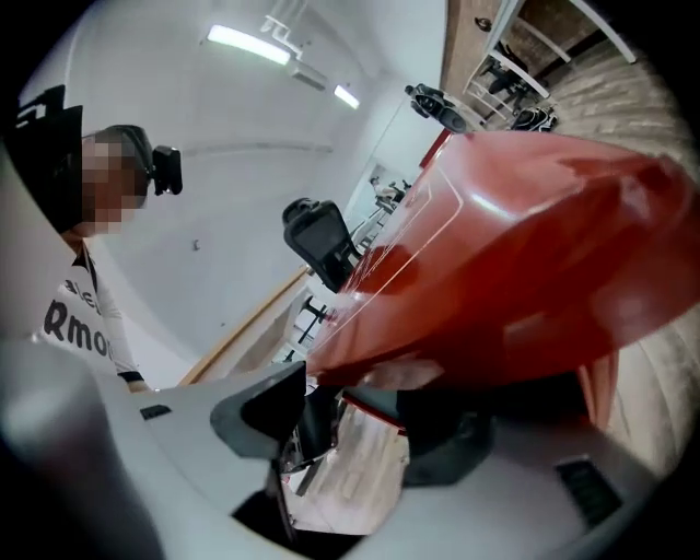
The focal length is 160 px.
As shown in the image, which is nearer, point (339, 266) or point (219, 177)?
point (339, 266)

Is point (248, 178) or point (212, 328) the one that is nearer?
point (248, 178)

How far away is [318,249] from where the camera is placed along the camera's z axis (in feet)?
3.05

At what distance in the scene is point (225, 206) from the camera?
270.4cm

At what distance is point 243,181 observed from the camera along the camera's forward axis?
8.948 ft

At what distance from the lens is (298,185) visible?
447.8cm

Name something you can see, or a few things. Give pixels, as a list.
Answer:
- lid [514,263]

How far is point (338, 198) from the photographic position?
5597 mm

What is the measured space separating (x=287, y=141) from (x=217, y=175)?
1.78 meters

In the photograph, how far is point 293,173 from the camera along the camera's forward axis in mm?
3941

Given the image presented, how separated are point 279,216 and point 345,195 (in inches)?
95.24

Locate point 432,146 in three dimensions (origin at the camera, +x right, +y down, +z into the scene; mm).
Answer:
(2092, -3452, 3177)

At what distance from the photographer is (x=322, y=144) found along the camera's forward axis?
401.2 centimetres

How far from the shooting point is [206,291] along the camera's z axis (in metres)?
3.25

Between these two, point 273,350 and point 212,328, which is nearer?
point 273,350

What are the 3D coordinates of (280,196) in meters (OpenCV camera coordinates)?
(-1.910, -2.416, 4.082)

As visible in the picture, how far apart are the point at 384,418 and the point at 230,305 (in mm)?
5632

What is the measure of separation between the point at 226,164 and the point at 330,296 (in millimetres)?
3341
